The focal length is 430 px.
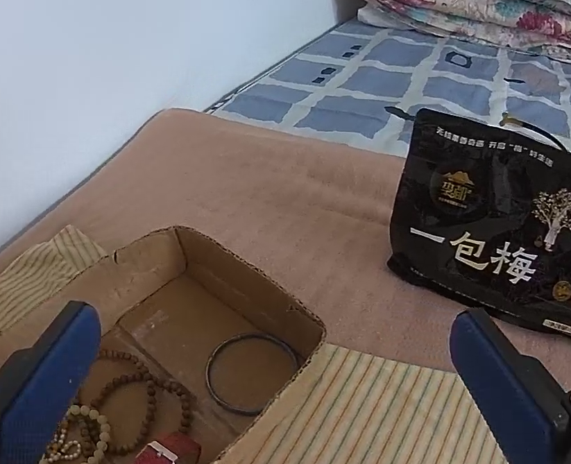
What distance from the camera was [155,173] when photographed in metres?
0.52

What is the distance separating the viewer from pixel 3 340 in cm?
26.5

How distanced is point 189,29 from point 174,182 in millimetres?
275

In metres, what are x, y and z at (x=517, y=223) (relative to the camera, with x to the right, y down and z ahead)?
(0.182, -0.002, 0.300)

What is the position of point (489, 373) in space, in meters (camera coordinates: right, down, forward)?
(0.048, 0.034, 0.089)

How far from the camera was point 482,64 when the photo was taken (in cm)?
78.3

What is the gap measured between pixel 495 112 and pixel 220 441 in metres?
0.63

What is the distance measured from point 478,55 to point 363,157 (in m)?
0.54

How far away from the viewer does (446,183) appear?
0.32 m

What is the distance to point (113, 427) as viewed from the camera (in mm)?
275

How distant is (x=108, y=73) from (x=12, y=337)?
1.225 feet

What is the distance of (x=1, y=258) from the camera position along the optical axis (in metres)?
0.41

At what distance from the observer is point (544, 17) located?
0.77 metres

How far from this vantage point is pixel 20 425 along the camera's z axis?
0.07m

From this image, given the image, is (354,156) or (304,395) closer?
(304,395)

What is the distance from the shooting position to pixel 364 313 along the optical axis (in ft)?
1.16

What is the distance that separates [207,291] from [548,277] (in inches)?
11.28

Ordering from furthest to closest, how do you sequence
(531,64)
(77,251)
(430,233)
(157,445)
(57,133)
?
(531,64) → (57,133) → (77,251) → (430,233) → (157,445)

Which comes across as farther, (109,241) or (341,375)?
(109,241)

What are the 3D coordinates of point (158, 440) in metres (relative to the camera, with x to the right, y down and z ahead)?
(-0.073, 0.126, 0.225)

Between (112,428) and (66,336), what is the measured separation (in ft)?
0.76

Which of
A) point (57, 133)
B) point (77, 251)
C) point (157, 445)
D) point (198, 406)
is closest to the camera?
point (157, 445)

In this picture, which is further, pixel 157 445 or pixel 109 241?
pixel 109 241
